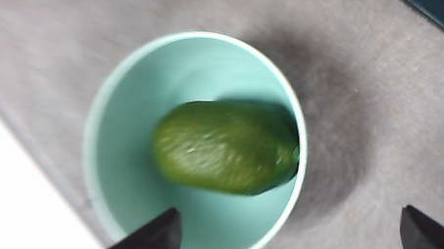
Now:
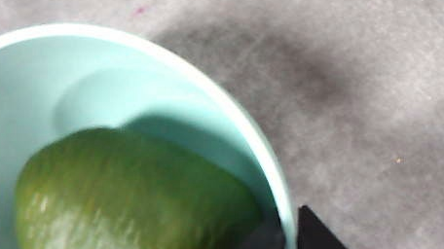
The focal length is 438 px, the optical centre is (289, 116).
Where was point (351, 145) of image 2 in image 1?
[328, 86]
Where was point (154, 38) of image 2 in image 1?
[211, 42]
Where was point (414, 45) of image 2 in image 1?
[357, 22]
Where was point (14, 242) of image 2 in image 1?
[137, 156]
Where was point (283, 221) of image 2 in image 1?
moved
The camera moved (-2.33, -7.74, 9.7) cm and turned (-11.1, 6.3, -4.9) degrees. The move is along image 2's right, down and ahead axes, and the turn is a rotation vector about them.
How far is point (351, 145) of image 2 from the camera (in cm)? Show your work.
Same point in image 1: (328, 86)
Lens distortion: small
With the camera's turn undone = (328, 86) rotated by (11.1, -6.3, 4.9) degrees = (286, 0)
Parallax in y = 0 - 145 = -145 px
Pixels from centre = 0 - 116 = -116 px
Depth = (focal length * move down - pixels from centre * move ahead) / parallax = (438 * (-7.74) - (-116) * 9.7) / (-145) = (-3390.12 - (-1125.2)) / (-145) = -2264.92 / (-145) = 15.6 cm
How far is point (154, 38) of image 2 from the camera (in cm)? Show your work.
Same point in image 1: (211, 42)
Lens distortion: small
With the camera's turn undone = (211, 42) rotated by (11.1, -6.3, 4.9) degrees = (165, -62)
Parallax in y = -62 - 38 = -100 px
Pixels from centre = -62 - 116 = -178 px
Depth = (focal length * move down - pixels from centre * move ahead) / parallax = (438 * (-7.74) - (-178) * 9.7) / (-100) = (-3390.12 - (-1726.6)) / (-100) = -1663.52 / (-100) = 16.6 cm
